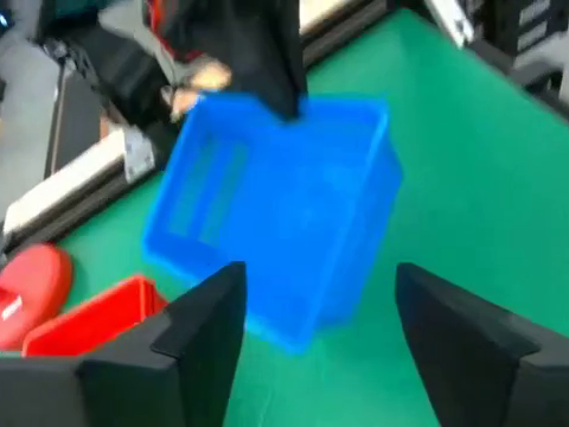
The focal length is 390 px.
Along the camera's viewing axis, the spot at (x=249, y=233) is 25.7 cm out.
In the depth comparison of the spot at (x=426, y=368) and the spot at (x=30, y=91), the closer one is the spot at (x=426, y=368).
Of the spot at (x=29, y=214) and the spot at (x=193, y=377), the one in front from the camera's view is the spot at (x=193, y=377).
Measured from the camera, the spot at (x=387, y=196) is 19.9 cm away.
